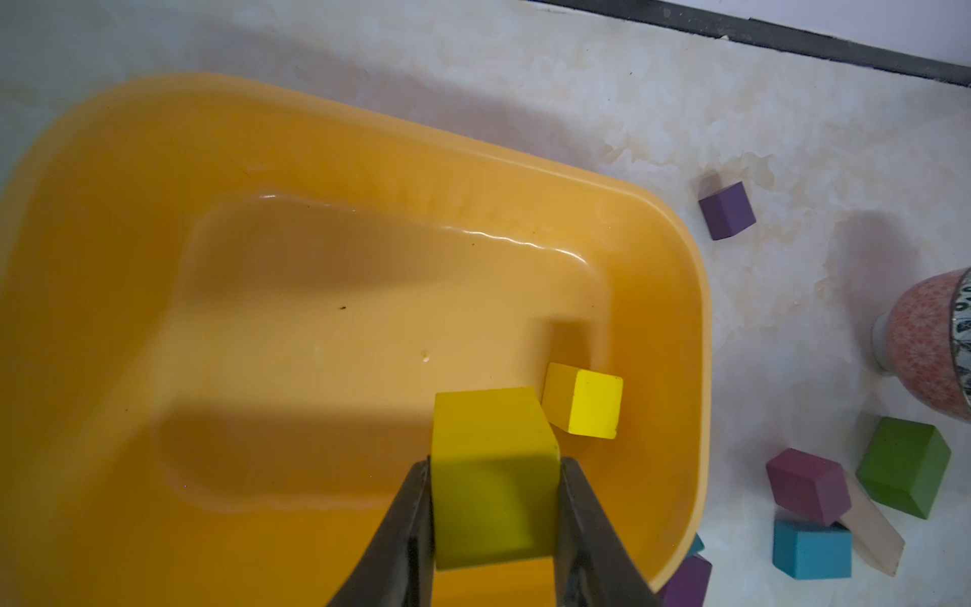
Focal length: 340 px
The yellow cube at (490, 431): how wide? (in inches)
1.2in.
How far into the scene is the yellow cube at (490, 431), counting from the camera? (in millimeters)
87mm.
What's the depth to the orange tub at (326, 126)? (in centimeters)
11.7cm.
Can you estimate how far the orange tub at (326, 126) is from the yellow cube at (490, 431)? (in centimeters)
10.8cm.
